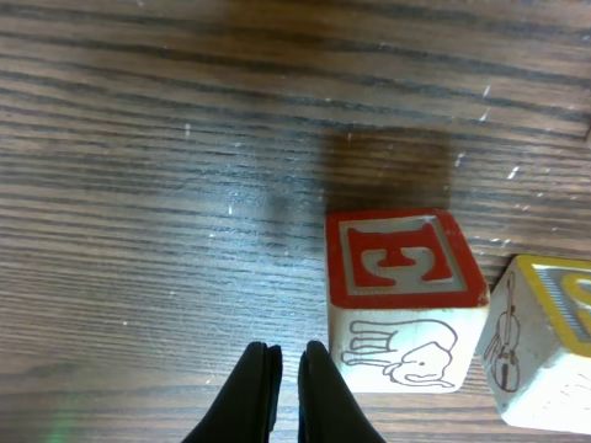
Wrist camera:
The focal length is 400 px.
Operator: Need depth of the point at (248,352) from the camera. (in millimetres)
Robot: 84 mm, roughly.
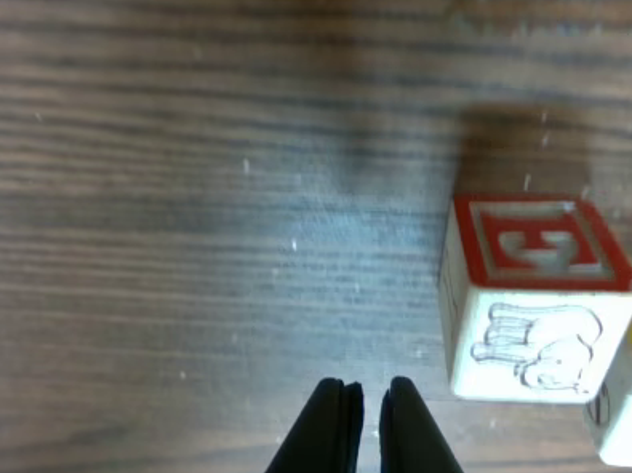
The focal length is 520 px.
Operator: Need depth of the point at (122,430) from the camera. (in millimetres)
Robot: 179 mm, roughly.
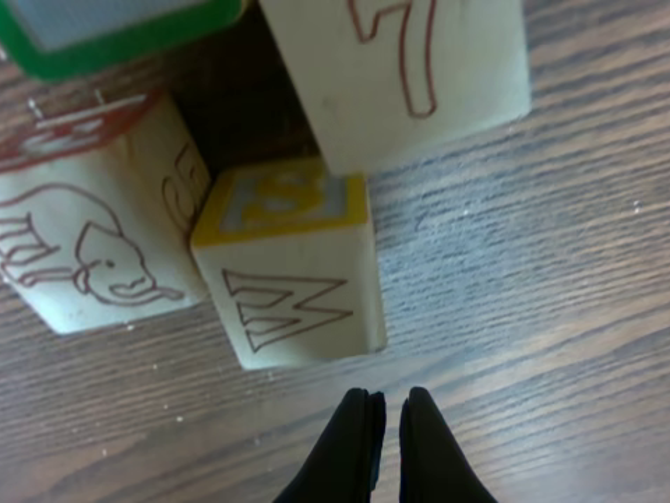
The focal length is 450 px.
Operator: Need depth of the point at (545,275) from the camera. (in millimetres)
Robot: 116 mm, roughly.
